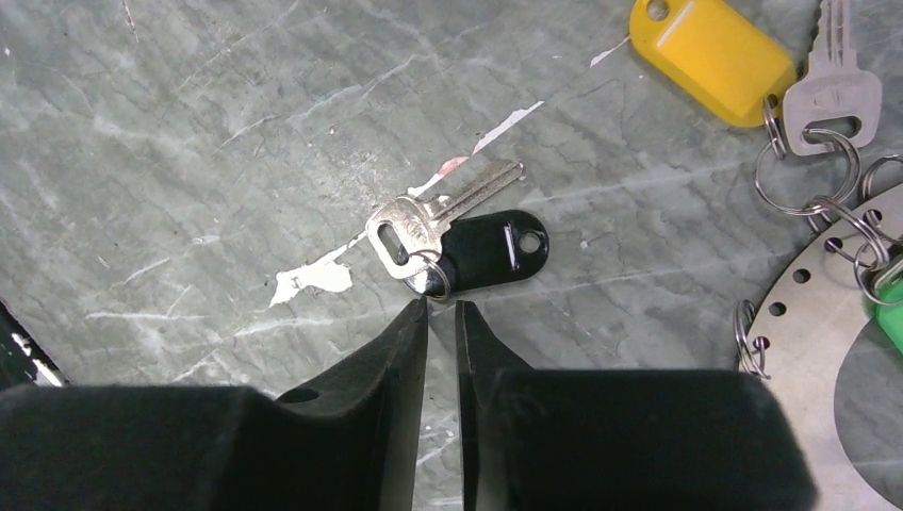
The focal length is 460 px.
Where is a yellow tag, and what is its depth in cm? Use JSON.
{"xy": [694, 36], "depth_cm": 11.9}
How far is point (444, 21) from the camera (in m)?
0.13
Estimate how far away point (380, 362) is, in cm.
9.2
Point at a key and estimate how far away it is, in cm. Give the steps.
Pixel: (419, 220)
Edge pixels: (378, 255), (518, 161)
Apparent size = √((518 - 378)² + (255 - 161)²) = 169 px
True size ≈ 5.5 cm
Depth = focal length · true size / apparent size = 460 · 5.5 / 169 = 15.0 cm
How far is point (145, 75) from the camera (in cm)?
15.2
